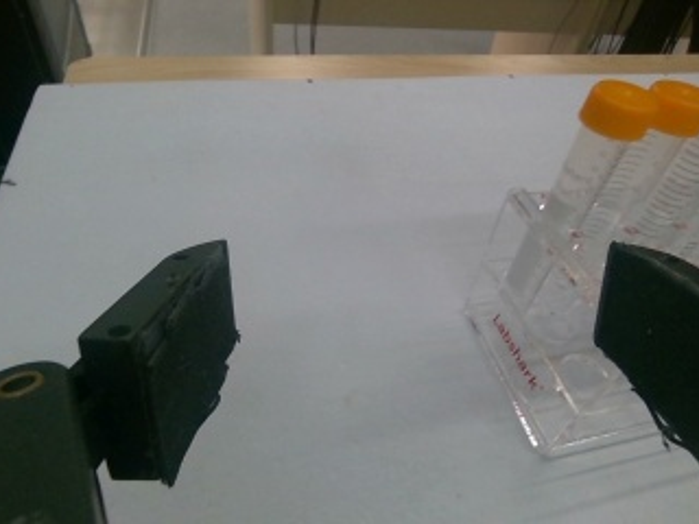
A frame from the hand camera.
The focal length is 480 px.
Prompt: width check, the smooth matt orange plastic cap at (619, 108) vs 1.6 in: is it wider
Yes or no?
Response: No

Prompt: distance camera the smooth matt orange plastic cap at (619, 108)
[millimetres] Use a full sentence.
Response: The z-distance from the camera to the smooth matt orange plastic cap at (619, 108) is 143 mm.

